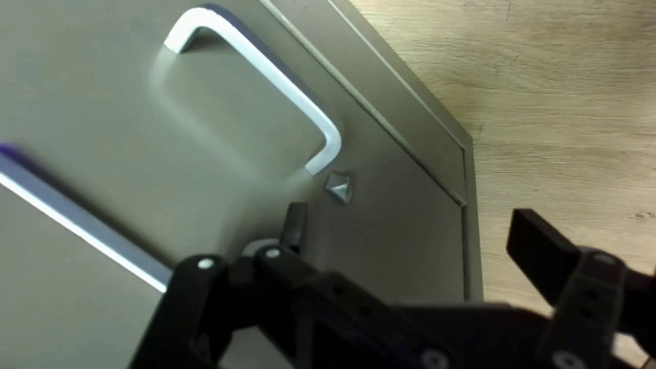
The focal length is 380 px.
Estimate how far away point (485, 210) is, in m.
0.46
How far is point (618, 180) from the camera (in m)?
0.40
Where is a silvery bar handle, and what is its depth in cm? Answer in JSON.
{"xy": [279, 81], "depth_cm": 17.8}
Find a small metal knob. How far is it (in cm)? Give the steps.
Pixel: (340, 186)
Edges: (337, 199), (341, 173)
Size in pixels = √((341 - 337)² + (199 - 173)²) = 26 px
Real size ≈ 1.5 cm
Distance from the camera = focal length × real size / size in pixels = 380 × 1.5 / 26 = 21.9 cm
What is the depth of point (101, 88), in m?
0.14
